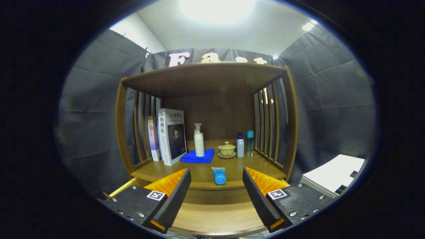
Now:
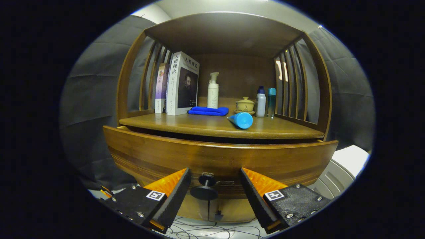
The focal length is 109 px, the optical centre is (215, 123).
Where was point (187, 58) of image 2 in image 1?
[171, 113]
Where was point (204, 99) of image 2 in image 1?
[192, 143]
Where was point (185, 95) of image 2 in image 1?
[175, 147]
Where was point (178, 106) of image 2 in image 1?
[172, 158]
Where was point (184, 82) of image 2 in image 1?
[173, 137]
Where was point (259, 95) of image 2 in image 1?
[238, 140]
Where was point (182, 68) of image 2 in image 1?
[168, 125]
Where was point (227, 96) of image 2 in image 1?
[212, 139]
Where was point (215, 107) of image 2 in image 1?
[202, 153]
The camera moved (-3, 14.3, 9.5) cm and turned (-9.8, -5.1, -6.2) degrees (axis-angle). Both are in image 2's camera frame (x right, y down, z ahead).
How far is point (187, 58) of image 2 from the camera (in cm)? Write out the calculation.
In image 1: (171, 113)
Lens distortion: too large to triangulate
Depth by eye ≈ 33.7 cm
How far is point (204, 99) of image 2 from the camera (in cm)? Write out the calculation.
In image 1: (192, 143)
Lens distortion: too large to triangulate
Depth by eye ≈ 52.8 cm
